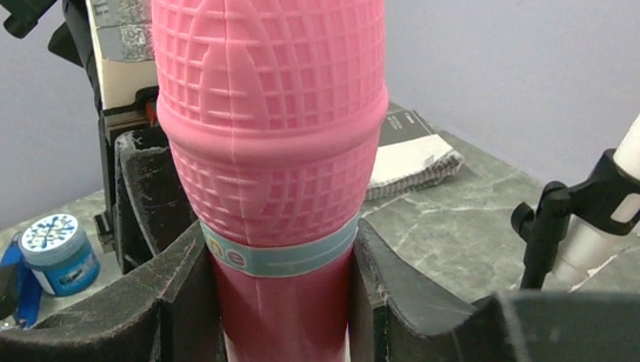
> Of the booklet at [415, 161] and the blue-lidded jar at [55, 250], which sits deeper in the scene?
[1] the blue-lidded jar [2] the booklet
2
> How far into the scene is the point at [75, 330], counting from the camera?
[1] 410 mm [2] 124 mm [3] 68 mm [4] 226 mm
3
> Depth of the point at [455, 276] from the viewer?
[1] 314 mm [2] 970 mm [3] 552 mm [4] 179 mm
3
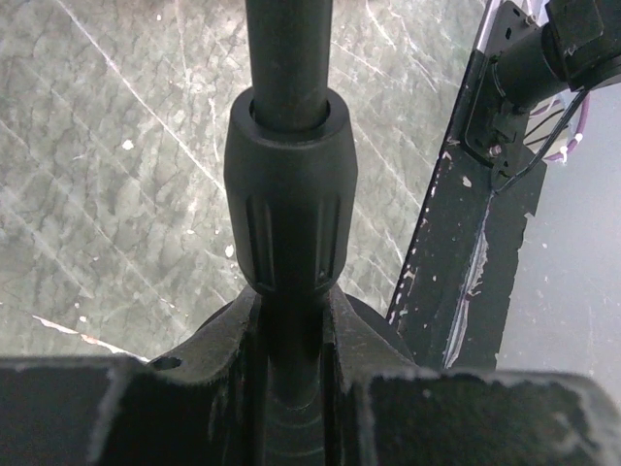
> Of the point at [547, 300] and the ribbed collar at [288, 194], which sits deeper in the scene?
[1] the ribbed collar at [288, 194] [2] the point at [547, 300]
2
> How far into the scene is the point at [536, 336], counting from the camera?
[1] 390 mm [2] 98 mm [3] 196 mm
1
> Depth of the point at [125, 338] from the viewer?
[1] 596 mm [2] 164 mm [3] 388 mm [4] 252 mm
4
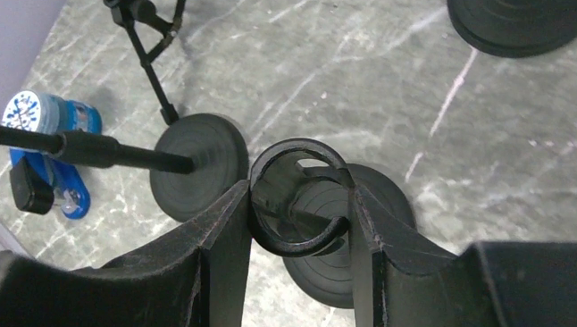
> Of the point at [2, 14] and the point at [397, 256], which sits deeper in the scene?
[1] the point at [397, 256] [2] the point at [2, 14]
2
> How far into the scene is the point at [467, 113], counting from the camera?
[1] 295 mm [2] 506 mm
1
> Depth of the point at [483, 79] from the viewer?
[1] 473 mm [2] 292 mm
2
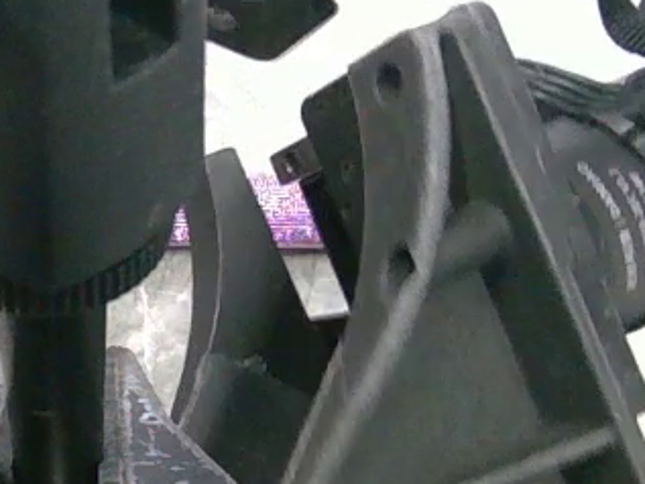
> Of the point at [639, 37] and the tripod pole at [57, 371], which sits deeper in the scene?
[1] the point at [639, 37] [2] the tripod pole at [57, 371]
1
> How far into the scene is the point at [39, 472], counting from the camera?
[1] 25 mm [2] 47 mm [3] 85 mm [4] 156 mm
3
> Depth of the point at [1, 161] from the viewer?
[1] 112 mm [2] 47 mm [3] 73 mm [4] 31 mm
3
